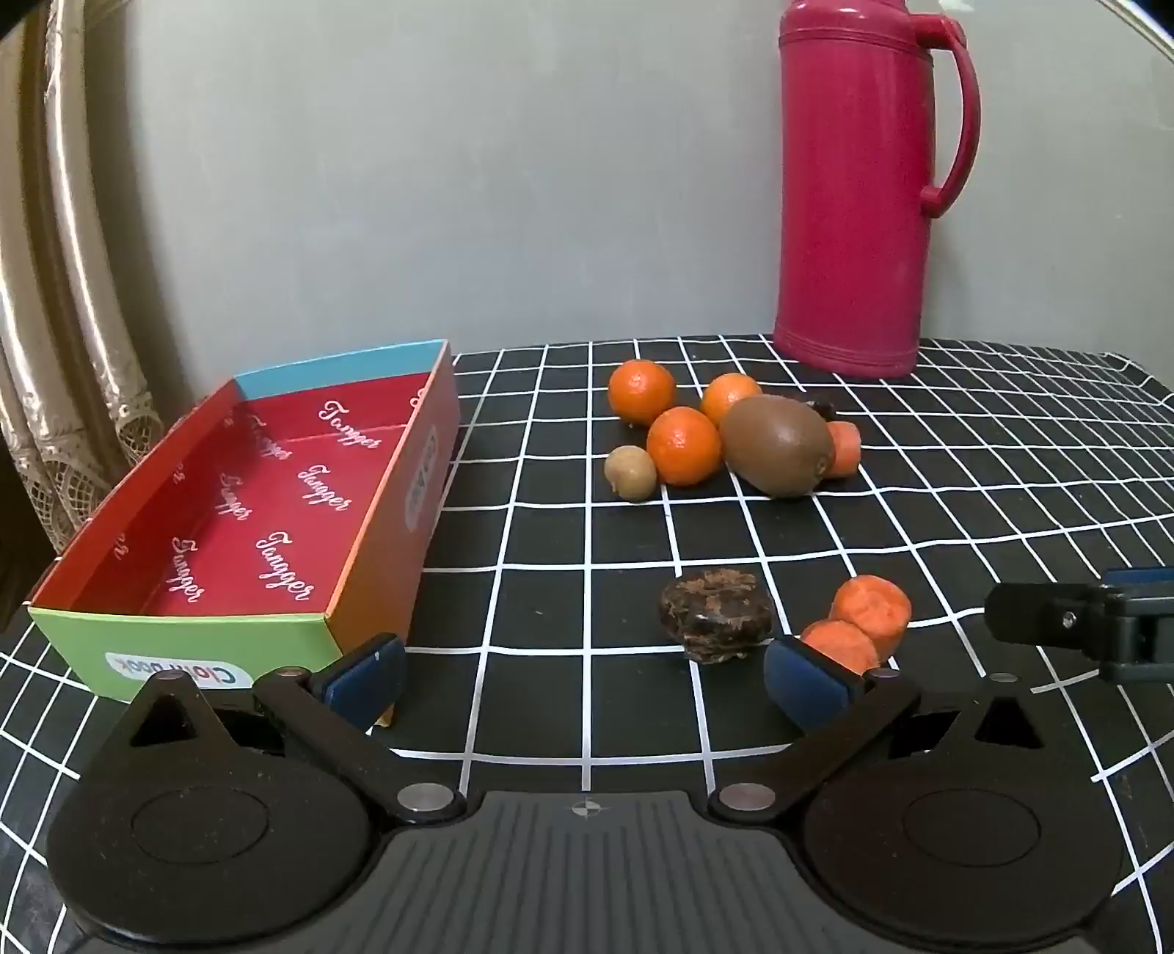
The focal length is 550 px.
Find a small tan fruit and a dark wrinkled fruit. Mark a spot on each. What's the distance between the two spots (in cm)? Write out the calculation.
Small tan fruit: pixel (629, 468), depth: about 26.8 cm
Dark wrinkled fruit: pixel (715, 610), depth: about 17.8 cm
Gap in the image plane: about 5.8 cm
Depth gap = 26.8 - 17.8 = 9.0 cm
Total distance = sqrt(gap in the image plane^2 + depth gap^2) = sqrt(5.8^2 + 9.0^2) = 10.7 cm
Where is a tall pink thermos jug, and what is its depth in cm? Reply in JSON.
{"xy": [862, 197], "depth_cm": 31.8}
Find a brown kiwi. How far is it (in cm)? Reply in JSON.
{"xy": [776, 442], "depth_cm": 25.3}
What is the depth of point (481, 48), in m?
0.351
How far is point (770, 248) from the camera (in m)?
0.459
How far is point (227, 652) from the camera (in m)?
0.149
